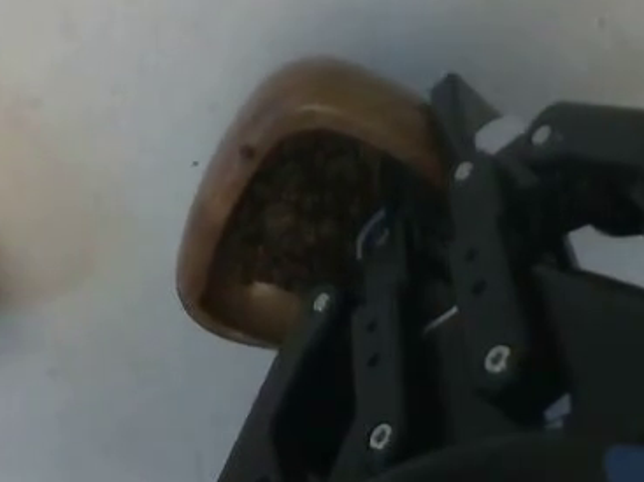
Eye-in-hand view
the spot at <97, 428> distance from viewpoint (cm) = 48
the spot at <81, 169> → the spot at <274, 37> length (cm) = 9
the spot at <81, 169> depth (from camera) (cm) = 38
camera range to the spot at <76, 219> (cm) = 40
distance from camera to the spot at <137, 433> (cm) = 47
